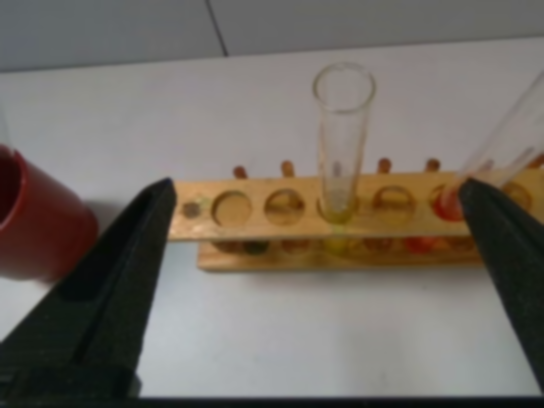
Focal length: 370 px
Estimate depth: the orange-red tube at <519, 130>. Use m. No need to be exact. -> 0.13 metres
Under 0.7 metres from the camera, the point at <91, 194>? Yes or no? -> yes
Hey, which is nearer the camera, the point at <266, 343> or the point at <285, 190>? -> the point at <285, 190>
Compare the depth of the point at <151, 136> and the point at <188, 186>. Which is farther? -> the point at <151, 136>
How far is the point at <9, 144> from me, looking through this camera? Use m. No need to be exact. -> 0.24 metres
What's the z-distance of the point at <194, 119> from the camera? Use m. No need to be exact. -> 0.35 metres
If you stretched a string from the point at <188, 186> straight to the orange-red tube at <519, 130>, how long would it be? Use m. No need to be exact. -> 0.17 metres
